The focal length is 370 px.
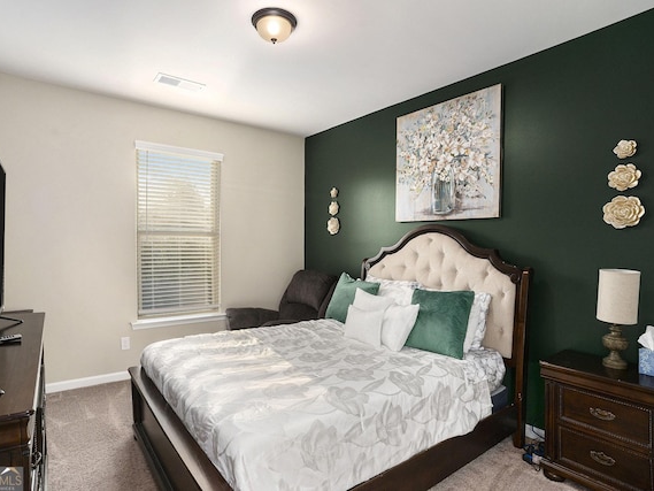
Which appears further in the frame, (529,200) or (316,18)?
(529,200)

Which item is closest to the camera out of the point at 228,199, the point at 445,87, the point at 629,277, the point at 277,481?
the point at 277,481

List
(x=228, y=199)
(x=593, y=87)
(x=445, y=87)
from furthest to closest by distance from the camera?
1. (x=228, y=199)
2. (x=445, y=87)
3. (x=593, y=87)

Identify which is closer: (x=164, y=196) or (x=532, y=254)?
(x=532, y=254)

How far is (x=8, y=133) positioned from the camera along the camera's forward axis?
3040mm

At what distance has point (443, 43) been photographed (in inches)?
101

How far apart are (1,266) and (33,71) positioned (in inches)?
75.7

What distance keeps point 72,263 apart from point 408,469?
10.7ft

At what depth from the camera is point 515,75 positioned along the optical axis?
2828 mm

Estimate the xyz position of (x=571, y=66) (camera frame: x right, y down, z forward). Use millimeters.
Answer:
(1650, -1211, 2552)

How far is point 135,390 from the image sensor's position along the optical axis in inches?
102

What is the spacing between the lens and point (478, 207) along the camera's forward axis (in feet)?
9.97

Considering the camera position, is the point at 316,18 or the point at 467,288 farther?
the point at 467,288

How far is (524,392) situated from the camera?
2618 mm

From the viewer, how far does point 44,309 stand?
10.6ft

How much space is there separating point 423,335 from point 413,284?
70 cm

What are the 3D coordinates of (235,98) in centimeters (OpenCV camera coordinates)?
(-88, -140, 352)

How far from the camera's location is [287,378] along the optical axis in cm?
200

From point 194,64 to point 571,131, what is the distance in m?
2.76

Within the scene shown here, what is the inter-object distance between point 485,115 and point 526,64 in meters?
0.42

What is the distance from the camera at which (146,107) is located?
12.1 ft

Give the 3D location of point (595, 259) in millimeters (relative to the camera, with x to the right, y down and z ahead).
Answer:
(1727, 89, 2435)

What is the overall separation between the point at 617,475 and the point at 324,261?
10.5 feet
